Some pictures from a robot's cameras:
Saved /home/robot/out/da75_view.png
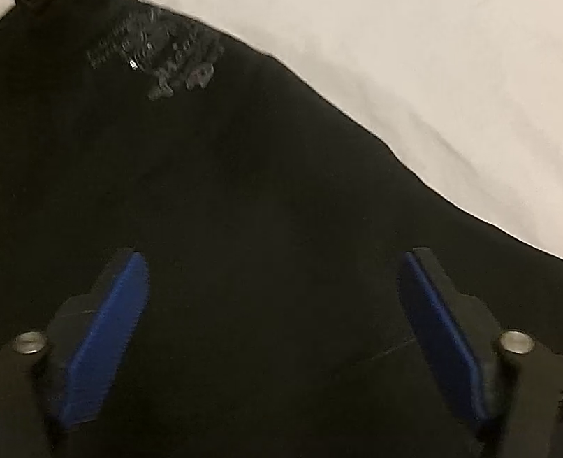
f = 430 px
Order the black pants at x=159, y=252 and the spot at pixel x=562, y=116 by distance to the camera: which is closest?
the black pants at x=159, y=252
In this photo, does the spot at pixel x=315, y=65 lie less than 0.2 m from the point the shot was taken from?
no
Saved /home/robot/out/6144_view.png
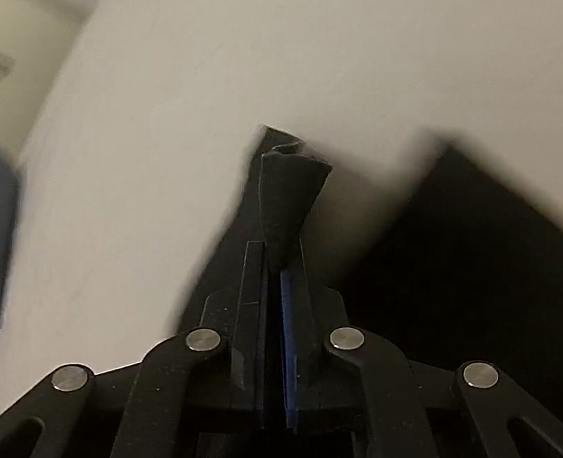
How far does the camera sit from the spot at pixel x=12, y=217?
0.912 m
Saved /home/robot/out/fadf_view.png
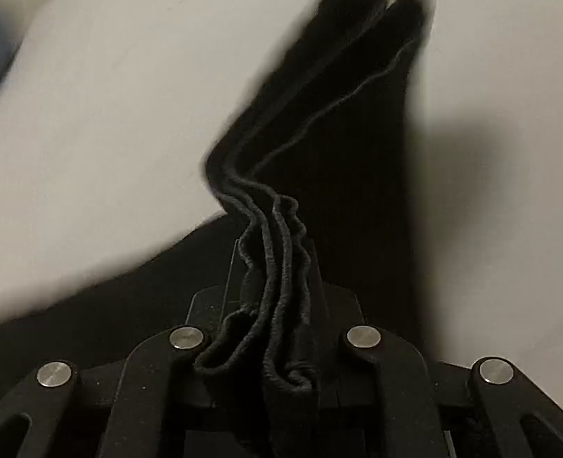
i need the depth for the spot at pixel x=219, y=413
0.075 m
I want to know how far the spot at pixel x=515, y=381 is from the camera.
0.072 m
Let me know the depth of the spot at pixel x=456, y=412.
0.073 m
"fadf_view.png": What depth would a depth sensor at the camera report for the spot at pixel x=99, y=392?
0.073 m
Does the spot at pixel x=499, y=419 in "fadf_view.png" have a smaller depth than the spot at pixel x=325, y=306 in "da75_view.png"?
yes
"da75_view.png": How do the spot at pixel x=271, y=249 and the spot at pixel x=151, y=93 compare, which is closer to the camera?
the spot at pixel x=271, y=249
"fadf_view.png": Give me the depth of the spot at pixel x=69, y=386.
0.070 m
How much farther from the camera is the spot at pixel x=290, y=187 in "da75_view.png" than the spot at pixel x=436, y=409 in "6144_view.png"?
0.171 m
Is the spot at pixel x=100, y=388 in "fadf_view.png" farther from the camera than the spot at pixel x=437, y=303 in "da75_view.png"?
no
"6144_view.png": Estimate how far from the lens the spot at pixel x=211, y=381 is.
0.082 m
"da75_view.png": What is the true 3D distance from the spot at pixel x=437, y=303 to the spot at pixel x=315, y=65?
0.257 m
